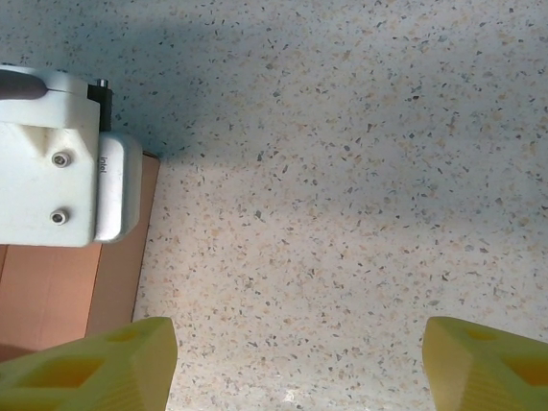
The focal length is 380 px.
The box seen at column 59, row 295, left of the hand or right of it?
Left.
The box seen at column 59, row 295: still ahead of the fingertips after they advance 40mm in the direction they face? True or false?
True.
